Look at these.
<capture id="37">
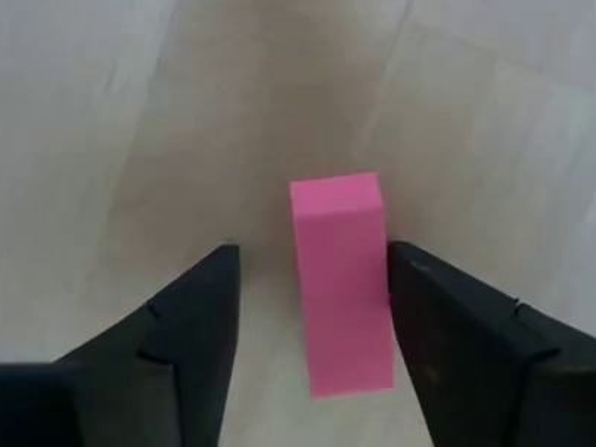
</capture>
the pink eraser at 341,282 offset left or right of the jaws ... Right by 0.5 cm.
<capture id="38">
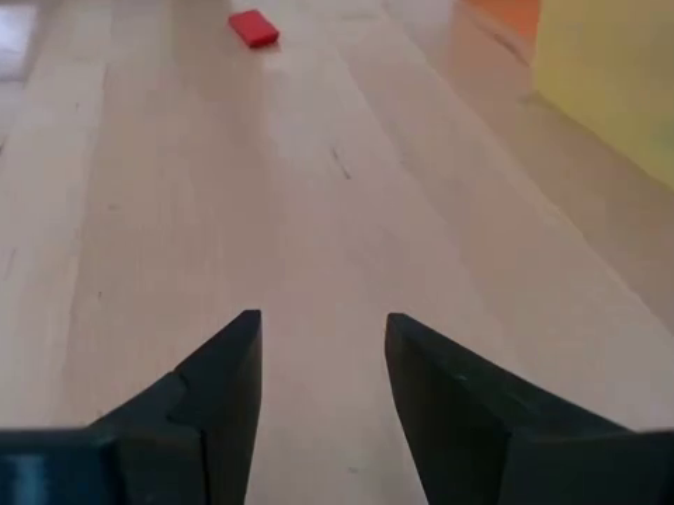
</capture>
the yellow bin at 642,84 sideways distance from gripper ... Right by 12.3 cm.
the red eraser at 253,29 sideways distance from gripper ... Left by 3.5 cm.
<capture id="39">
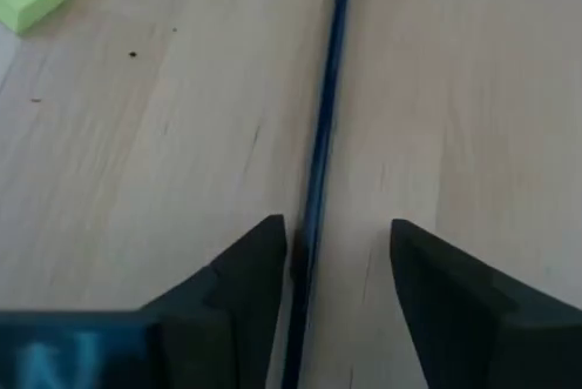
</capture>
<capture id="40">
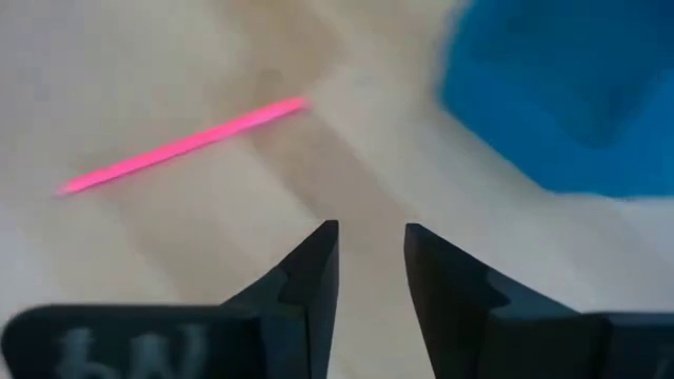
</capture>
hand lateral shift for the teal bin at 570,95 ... Right by 14.4 cm.
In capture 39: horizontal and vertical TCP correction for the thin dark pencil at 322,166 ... Left by 0.4 cm and up by 2.0 cm.
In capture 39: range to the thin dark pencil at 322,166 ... 11.1 cm.
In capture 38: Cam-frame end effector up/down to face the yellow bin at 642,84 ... Up.
